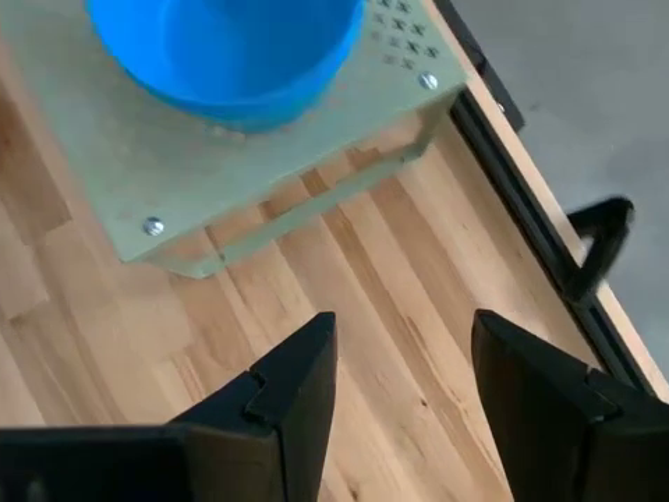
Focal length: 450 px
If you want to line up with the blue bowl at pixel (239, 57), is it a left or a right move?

Left.

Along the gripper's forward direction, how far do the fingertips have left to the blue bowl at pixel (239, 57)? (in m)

Roughly 0.16 m.

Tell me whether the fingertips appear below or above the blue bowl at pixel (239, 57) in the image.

Below.

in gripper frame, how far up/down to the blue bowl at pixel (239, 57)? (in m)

0.07 m up.

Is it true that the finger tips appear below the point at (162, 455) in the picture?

No.

